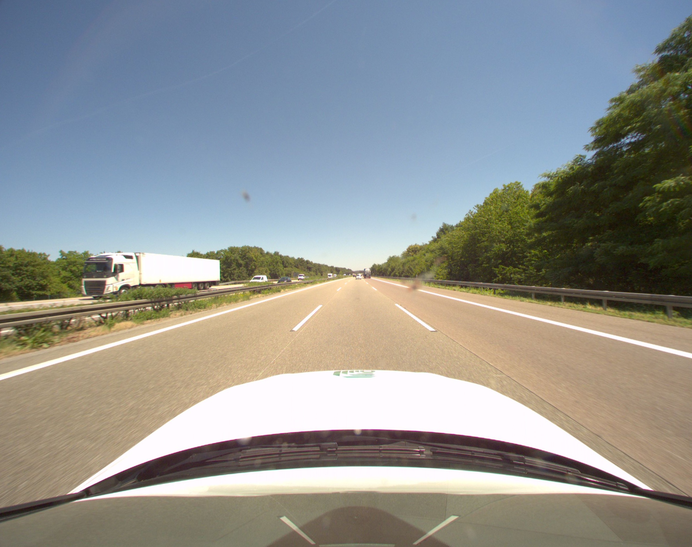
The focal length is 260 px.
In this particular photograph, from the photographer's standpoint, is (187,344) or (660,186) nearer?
(187,344)

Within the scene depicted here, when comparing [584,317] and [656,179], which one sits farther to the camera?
[656,179]

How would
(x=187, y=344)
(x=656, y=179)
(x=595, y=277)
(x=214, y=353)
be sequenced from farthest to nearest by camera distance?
(x=595, y=277) > (x=656, y=179) > (x=187, y=344) > (x=214, y=353)

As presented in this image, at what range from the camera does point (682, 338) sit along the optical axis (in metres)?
5.70

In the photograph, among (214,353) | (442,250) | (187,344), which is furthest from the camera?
(442,250)

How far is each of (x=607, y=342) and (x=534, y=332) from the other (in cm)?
129

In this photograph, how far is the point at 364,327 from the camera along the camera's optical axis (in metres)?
7.33

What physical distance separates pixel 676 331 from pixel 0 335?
16047mm

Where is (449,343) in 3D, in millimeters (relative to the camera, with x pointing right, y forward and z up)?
(2075, 5466, -1497)

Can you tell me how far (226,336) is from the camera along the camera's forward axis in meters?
6.50

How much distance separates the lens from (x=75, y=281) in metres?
56.9

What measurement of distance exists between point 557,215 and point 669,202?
8132 mm

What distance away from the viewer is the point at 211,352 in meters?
5.18

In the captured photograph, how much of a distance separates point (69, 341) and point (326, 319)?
6.60 metres

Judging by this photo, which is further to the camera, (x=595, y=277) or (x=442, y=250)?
(x=442, y=250)

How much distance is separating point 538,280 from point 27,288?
76473 millimetres

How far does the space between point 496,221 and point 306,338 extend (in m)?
29.8

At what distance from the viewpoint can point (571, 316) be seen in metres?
8.60

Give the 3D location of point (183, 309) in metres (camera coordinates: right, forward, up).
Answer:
(-7.55, 11.68, -1.68)

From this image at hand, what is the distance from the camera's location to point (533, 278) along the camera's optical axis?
2089 cm

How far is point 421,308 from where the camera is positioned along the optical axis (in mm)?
11281

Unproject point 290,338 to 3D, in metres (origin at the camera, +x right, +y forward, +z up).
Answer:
(-1.45, 6.18, -1.57)

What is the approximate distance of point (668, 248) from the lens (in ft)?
37.5
